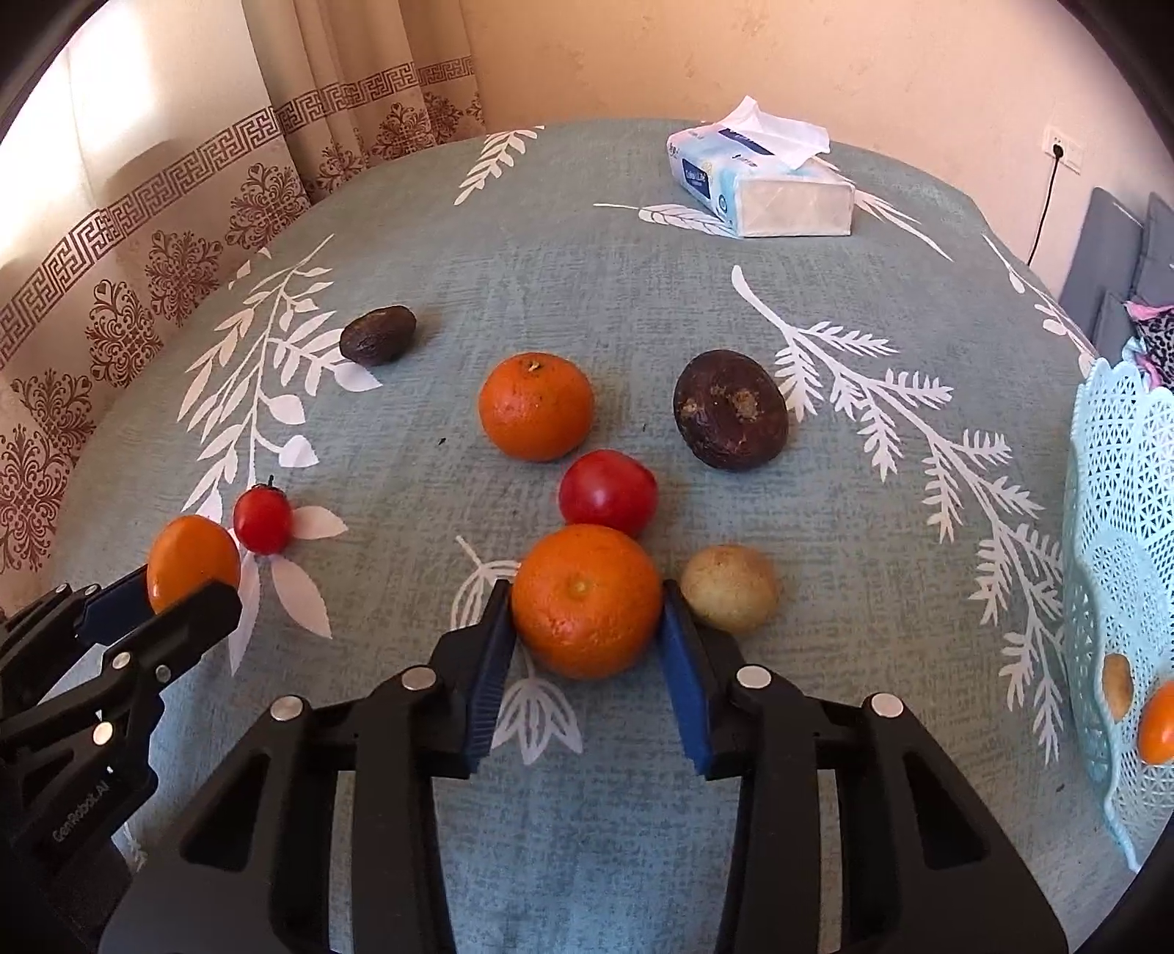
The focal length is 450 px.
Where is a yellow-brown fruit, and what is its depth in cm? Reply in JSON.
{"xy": [728, 588], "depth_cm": 10.4}
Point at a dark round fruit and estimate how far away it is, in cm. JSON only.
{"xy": [731, 419], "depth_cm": 13.6}
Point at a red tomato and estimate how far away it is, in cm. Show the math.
Pixel: (607, 492)
Edges: (560, 480), (658, 501)
Size in the image = sqrt((658 - 560)**2 + (501 - 480)**2) = 100 px
Real size ~ 2.9 cm
Distance from the camera = focal length * real size / size in the image = 450 * 2.9 / 100 = 13.1 cm
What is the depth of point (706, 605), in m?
0.104
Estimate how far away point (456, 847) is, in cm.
8.9
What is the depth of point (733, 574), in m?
0.106
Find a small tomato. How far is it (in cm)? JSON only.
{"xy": [263, 518], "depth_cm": 14.2}
